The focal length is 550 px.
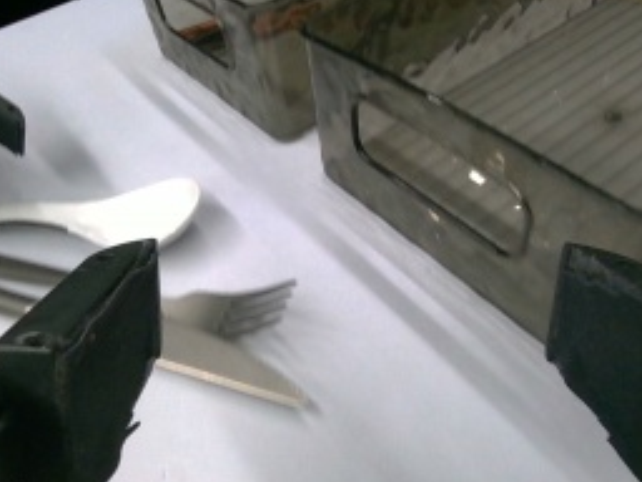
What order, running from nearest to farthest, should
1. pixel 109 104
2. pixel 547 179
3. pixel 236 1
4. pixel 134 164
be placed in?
pixel 547 179
pixel 236 1
pixel 134 164
pixel 109 104

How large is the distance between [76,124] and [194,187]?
0.444 ft

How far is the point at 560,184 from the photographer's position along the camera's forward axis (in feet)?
0.49

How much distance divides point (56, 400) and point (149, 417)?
0.15m

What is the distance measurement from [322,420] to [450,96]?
0.19 m

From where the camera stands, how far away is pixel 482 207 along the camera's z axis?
0.24 metres

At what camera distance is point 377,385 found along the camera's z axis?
0.643 ft

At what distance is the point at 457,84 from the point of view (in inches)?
12.09

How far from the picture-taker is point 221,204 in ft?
0.88

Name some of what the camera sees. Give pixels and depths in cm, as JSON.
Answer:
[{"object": "fork", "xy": [234, 305], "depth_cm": 22.1}]

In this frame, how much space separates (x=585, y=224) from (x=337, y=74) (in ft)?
0.35

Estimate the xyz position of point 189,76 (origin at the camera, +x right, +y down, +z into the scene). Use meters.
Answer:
(-0.086, -0.107, 0.351)

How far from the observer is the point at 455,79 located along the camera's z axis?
304mm

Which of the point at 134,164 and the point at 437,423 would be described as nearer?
the point at 437,423

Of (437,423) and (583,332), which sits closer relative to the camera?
(583,332)

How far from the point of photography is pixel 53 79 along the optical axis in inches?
14.63

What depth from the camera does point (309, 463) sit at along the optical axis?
181 mm

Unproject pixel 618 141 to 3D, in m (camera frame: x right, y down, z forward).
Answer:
(0.141, -0.047, 0.263)
